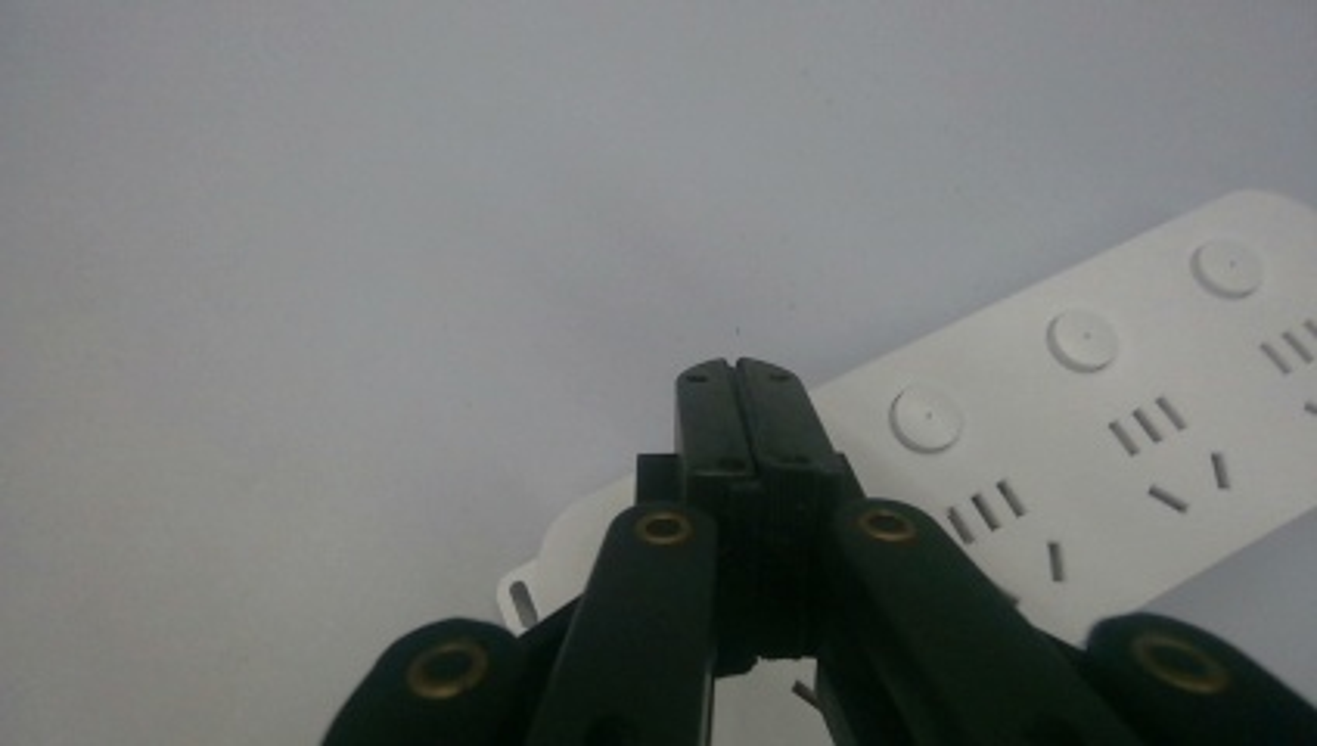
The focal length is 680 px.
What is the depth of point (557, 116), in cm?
21.9
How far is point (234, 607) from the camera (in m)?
0.161
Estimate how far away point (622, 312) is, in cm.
19.0
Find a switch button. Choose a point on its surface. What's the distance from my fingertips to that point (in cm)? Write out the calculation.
Where the fingertips would meet: at (710, 412), depth ~ 11.2 cm
Switch button: at (927, 418), depth ~ 14.3 cm
Forward = object depth - fingertip depth = 14.3 - 11.2 = 3.1 cm
Right of the fingertips ~ 4.8 cm
Down from the fingertips ~ 0.3 cm
Total distance = sqrt(forward**2 + right**2 + down**2) = sqrt(3.1**2 + 4.8**2 + 0.3**2) = 5.7 cm
